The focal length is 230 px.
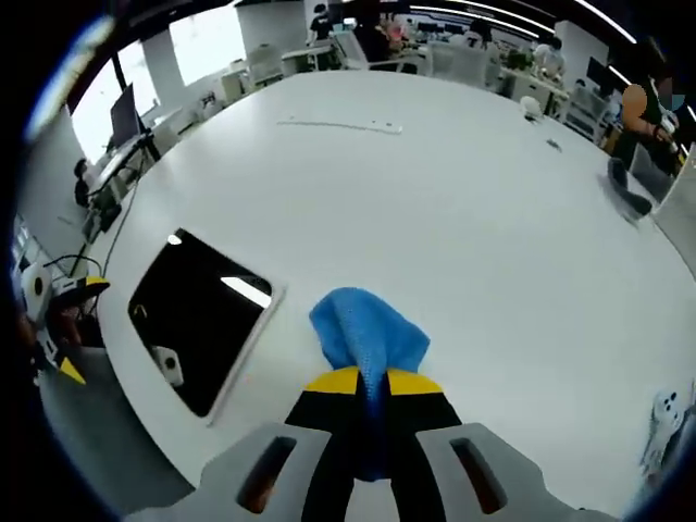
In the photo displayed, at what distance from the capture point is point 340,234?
0.238 meters

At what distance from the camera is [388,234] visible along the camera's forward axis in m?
0.234

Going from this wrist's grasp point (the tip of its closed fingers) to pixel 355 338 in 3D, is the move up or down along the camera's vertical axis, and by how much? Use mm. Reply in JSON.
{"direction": "up", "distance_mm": 19}

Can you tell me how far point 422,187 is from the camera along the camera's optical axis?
0.272m

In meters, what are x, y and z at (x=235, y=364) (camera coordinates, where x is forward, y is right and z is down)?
(0.165, -0.111, 0.087)

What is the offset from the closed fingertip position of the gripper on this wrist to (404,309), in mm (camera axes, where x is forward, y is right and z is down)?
(63, 24, -18)

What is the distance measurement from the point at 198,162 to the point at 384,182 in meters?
0.433

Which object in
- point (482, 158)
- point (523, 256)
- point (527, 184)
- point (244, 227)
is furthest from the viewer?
point (482, 158)

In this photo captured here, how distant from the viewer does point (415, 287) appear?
201mm

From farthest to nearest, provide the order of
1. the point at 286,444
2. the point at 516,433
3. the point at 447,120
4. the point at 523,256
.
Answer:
the point at 447,120 → the point at 523,256 → the point at 516,433 → the point at 286,444

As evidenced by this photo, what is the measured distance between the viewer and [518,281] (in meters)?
0.196

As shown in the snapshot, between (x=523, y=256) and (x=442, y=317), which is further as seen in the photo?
(x=523, y=256)

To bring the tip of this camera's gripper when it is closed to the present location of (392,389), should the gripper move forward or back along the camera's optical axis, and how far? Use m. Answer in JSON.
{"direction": "back", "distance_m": 0.045}

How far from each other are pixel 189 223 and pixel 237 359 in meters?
0.236

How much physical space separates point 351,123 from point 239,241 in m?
0.317

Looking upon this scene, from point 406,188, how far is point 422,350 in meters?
0.205

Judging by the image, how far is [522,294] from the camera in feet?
0.618

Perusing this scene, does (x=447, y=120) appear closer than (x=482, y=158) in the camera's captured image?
No

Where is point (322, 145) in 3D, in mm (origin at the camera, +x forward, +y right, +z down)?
(345, -67, -203)

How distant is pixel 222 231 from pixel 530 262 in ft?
1.226

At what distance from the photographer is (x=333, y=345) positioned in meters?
0.122

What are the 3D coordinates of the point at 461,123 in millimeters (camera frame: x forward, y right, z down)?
(391, 214, -306)

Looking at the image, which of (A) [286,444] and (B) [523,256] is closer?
(A) [286,444]

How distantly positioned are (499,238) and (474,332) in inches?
4.60

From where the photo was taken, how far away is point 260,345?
179mm

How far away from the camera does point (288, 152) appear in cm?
34.1

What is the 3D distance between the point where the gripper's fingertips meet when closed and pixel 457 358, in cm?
7.9
